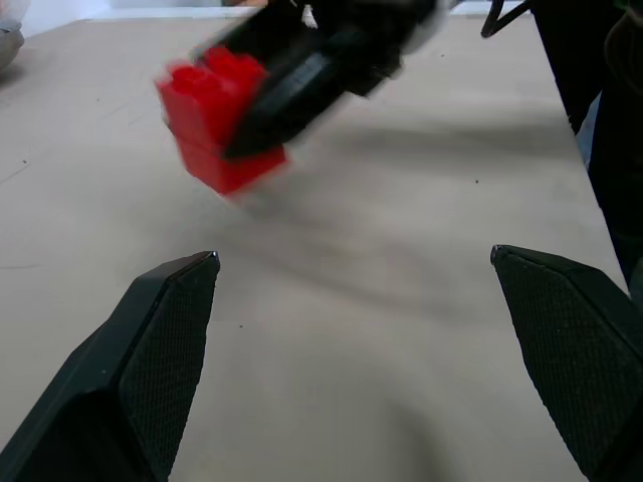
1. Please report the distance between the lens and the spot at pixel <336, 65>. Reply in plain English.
The depth at the spot at pixel <336, 65> is 0.146m.
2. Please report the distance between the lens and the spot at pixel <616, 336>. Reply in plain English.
The depth at the spot at pixel <616, 336> is 0.061m.
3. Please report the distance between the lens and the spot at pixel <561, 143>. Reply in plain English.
The depth at the spot at pixel <561, 143> is 0.271m.
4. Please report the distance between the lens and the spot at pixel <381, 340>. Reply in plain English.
The depth at the spot at pixel <381, 340> is 0.160m.
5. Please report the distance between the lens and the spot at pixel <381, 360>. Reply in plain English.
The depth at the spot at pixel <381, 360> is 0.153m.
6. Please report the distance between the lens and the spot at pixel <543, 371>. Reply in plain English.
The depth at the spot at pixel <543, 371> is 0.080m.
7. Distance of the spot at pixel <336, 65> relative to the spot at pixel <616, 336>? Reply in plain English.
The vector from the spot at pixel <616, 336> to the spot at pixel <336, 65> has a length of 0.124m.
